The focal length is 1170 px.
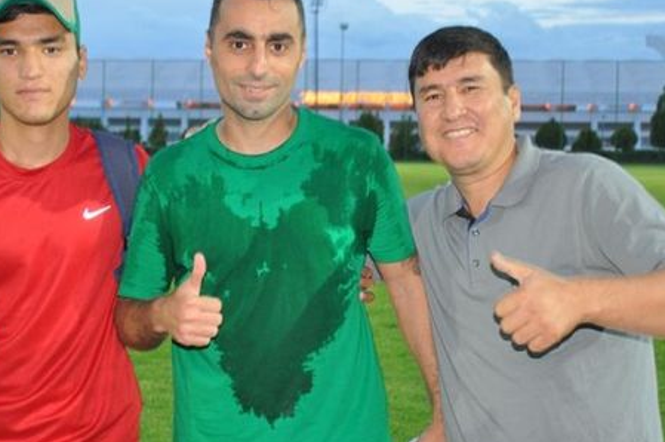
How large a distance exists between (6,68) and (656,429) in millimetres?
2418

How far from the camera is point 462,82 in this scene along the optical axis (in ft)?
12.0

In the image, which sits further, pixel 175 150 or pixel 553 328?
pixel 175 150

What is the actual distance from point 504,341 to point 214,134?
1154mm

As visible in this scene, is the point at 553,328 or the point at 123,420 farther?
the point at 123,420

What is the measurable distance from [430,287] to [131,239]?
0.97 meters

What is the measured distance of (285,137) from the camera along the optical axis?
3816 mm

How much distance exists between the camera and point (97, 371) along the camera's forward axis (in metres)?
3.79

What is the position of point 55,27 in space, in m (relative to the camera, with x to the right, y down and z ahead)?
(-0.94, -0.66, 3.97)

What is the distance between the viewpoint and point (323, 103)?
79.4 m

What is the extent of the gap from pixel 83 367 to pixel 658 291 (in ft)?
5.91

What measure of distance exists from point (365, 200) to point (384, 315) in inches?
398

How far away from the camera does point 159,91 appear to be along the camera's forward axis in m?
78.1

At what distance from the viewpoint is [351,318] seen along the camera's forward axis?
374 cm

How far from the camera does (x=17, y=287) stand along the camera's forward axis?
3726mm

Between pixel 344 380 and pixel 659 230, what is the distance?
1.07m

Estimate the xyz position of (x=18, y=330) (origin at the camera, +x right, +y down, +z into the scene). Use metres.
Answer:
(-1.00, 0.35, 3.72)

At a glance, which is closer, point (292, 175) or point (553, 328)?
point (553, 328)

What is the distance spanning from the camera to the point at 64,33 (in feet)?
13.1

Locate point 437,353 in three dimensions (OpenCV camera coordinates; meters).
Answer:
(0.33, 0.42, 3.74)

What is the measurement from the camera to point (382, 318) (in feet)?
44.5
